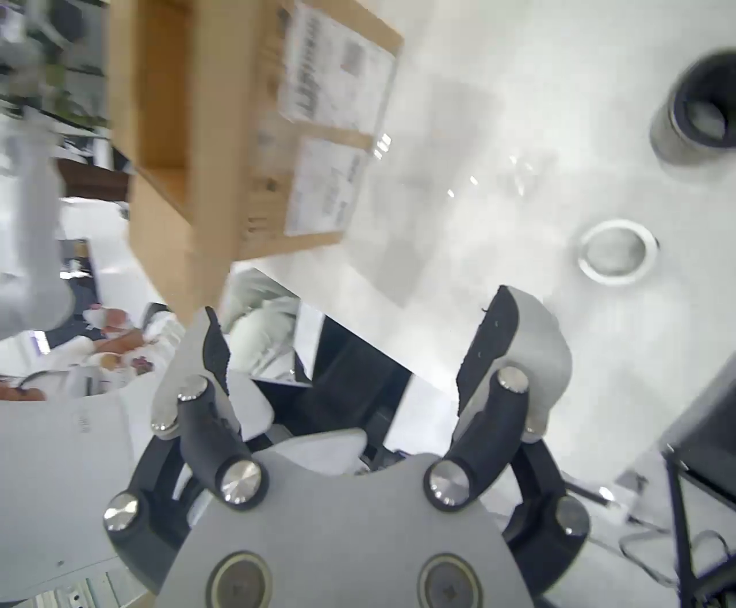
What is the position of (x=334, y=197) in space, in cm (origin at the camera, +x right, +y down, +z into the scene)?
(-2.6, -11.4, 32.5)

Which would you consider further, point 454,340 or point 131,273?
point 131,273

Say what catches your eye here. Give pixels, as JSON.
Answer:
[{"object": "white ring", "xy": [618, 251]}, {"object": "dark cylinder", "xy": [690, 115]}]

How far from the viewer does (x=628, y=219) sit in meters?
0.189

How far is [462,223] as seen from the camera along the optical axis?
0.904 ft

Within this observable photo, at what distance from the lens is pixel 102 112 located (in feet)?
4.834

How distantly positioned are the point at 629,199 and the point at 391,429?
2.280 feet

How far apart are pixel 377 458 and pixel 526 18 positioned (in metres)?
0.872

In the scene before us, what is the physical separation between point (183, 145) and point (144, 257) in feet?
0.625

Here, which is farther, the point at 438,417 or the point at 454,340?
the point at 438,417

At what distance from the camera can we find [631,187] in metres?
0.183

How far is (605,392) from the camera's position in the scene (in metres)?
0.223

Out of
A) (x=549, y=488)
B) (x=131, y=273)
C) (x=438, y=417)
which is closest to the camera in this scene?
(x=549, y=488)

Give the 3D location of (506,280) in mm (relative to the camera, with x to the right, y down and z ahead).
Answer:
(147, -13, 260)

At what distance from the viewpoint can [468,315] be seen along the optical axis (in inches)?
11.55

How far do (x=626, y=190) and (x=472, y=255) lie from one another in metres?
0.129

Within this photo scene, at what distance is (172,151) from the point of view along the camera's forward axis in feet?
1.394

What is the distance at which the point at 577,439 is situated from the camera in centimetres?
24.7
